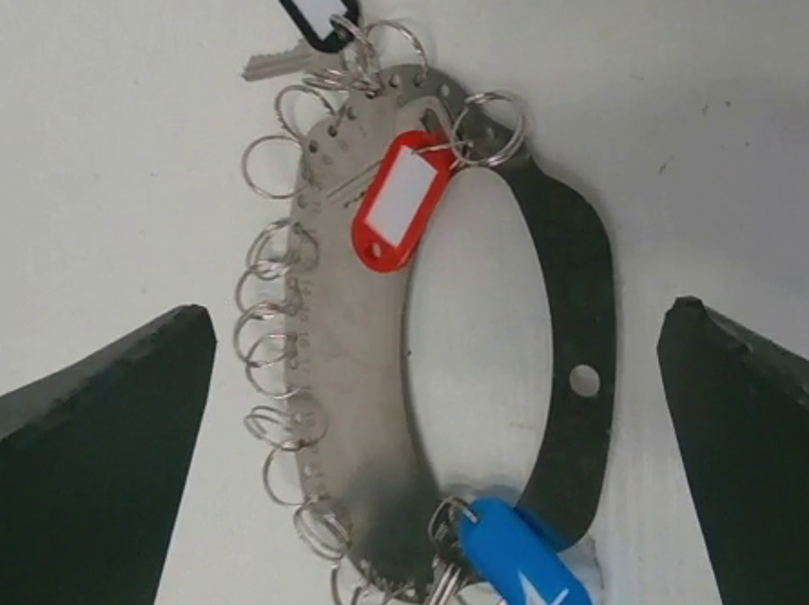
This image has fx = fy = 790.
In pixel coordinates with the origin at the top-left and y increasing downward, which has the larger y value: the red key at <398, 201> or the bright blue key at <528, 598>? the bright blue key
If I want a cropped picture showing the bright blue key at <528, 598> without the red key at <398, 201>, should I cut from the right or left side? left
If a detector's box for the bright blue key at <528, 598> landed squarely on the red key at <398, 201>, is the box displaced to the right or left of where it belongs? left
